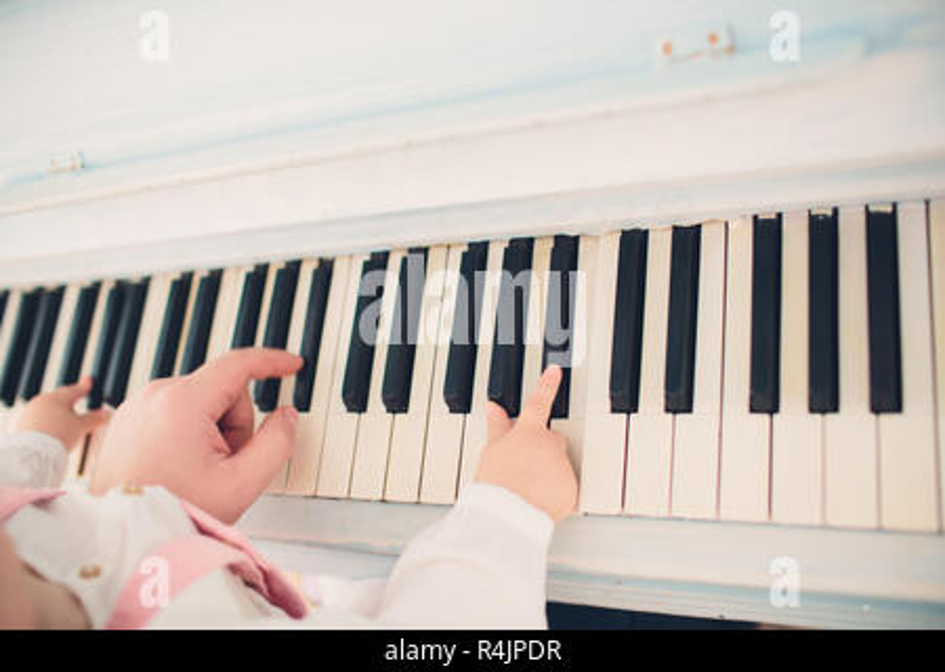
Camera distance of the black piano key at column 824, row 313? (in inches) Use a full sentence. The camera sees the black piano key at column 824, row 313 at a depth of 17.0 inches.
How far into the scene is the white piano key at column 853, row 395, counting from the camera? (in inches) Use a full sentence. The camera sees the white piano key at column 853, row 395 at a depth of 16.6 inches.
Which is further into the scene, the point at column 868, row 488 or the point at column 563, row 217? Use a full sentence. Of the point at column 868, row 488 and the point at column 563, row 217, the one with the larger depth is the point at column 563, row 217.
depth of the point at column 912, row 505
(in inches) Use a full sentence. In this image, the depth of the point at column 912, row 505 is roughly 15.8 inches.
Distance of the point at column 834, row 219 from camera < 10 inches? No
